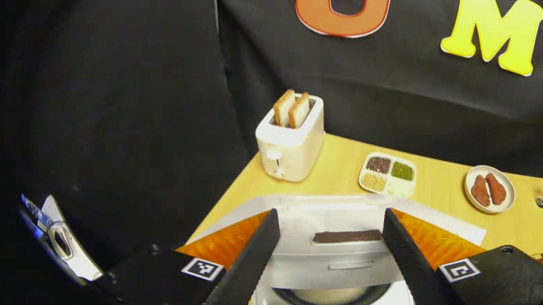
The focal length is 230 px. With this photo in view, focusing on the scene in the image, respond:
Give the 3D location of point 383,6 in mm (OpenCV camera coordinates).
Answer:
(260, -425, 401)

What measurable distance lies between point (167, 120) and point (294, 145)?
479 millimetres

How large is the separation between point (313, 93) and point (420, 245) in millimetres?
649

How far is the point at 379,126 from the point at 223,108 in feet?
1.878

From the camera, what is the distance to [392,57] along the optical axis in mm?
488

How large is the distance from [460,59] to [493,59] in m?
0.110

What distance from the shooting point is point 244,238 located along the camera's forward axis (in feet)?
0.423

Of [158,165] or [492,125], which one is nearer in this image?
[492,125]

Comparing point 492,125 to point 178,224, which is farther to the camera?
point 178,224

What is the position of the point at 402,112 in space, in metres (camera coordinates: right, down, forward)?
(0.390, -0.130, 0.577)

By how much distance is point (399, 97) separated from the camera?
1.804 ft

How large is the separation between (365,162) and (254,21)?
579 mm

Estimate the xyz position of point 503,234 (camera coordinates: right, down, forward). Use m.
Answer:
(0.530, 0.281, 0.293)

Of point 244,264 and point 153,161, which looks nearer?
point 244,264

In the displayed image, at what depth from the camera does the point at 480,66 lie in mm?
359

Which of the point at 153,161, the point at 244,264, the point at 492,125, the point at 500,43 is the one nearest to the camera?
the point at 244,264

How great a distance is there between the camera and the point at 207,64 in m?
0.683

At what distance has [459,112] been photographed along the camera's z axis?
478 millimetres

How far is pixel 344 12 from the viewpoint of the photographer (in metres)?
0.464

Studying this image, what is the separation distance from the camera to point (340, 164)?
0.589 meters

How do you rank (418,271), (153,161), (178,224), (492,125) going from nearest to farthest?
(418,271) → (492,125) → (153,161) → (178,224)

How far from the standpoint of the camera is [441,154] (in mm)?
608

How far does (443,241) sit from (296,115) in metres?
0.430
